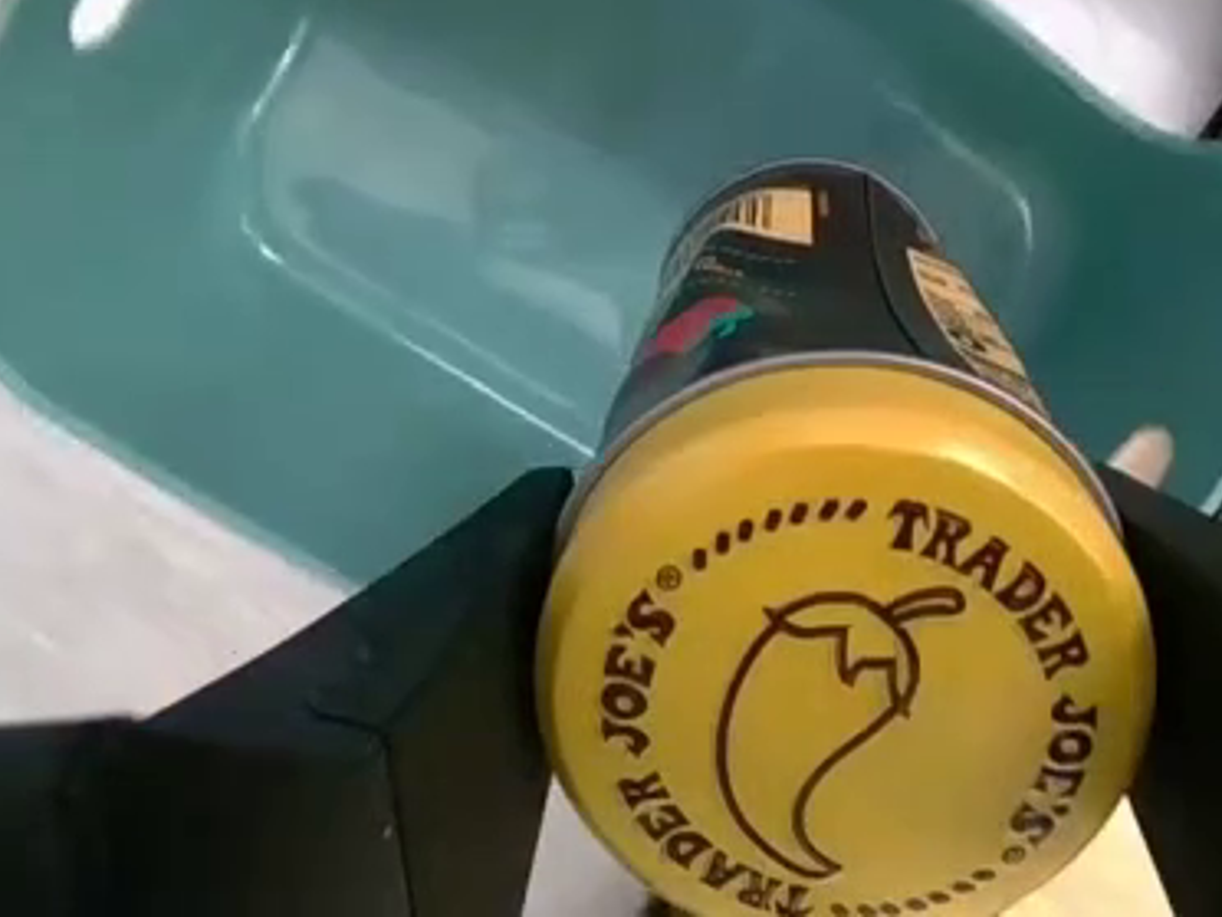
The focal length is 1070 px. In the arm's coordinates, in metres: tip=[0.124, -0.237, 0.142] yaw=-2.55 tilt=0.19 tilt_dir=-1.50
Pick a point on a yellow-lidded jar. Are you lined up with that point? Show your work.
Yellow-lidded jar: at (842, 672)
Going straight down, the gripper lands at: (826, 508)
Error right in the picture ≈ -0.004 m
Error up in the picture ≈ -0.001 m
Picture right, in the arm's axes = (cos(yaw), sin(yaw)) = (cos(-2.55), sin(-2.55)) = (-0.830, -0.558)
Picture up, in the arm's axes = (-sin(yaw), cos(yaw)) = (0.558, -0.830)
Move = error right × picture right + error up × picture up = -0.004 × (-0.830, -0.558) + (-0.001) × (0.558, -0.830) = (0.003, 0.003) m
Goal = tip + move = (0.124, -0.237) + (0.003, 0.003) = (0.127, -0.234) m
Distance to move = √(0.003² + 0.003²) = 0.004 m
Lined up (within 0.02 m)? 0.004 < 0.02, so yes
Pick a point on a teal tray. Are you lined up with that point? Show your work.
Teal tray: at (415, 162)
Going straight down, the gripper lands at: (826, 508)
Error right in the picture ≈ -0.066 m
Error up in the picture ≈ 0.030 m
Picture right, in the arm's axes = (cos(yaw), sin(yaw)) = (cos(-2.55), sin(-2.55)) = (-0.830, -0.558)
Picture up, in the arm's axes = (-sin(yaw), cos(yaw)) = (0.558, -0.830)
Move = error right × picture right + error up × picture up = -0.066 × (-0.830, -0.558) + 0.030 × (0.558, -0.830) = (0.072, 0.012) m
Goal = tip + move = (0.124, -0.237) + (0.072, 0.012) = (0.196, -0.225) m
Distance to move = √(0.072² + 0.012²) = 0.073 m
Lined up (within 0.02 m)? 0.073 ≥ 0.02, so no
